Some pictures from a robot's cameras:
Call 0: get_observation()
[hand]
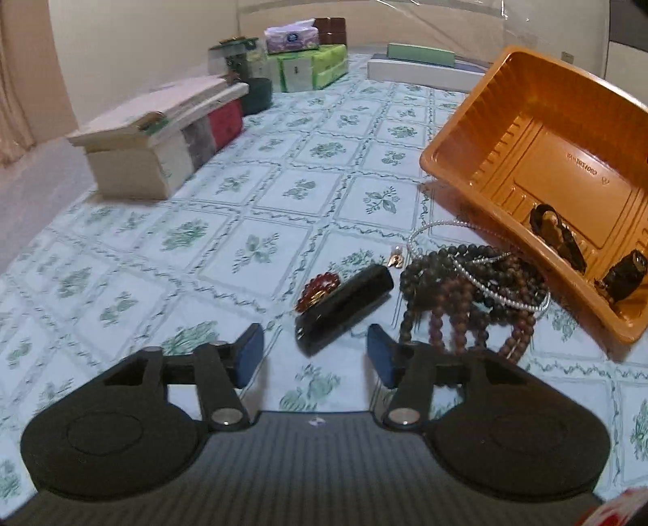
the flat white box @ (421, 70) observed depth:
0.60 m.
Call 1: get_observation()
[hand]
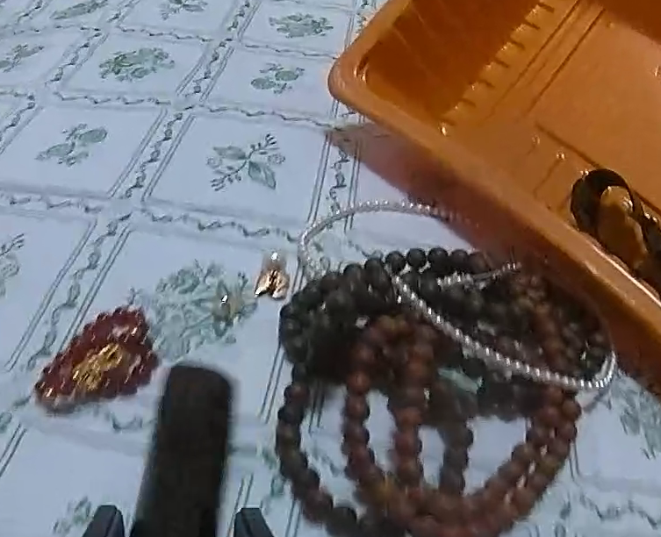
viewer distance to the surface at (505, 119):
0.33 m.
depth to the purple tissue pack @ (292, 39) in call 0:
0.60 m.
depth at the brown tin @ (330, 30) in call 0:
0.73 m.
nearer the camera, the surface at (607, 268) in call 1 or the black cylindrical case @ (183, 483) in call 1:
The black cylindrical case @ (183, 483) in call 1.
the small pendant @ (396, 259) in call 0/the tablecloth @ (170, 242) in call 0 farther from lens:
The tablecloth.
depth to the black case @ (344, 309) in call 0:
0.18 m.
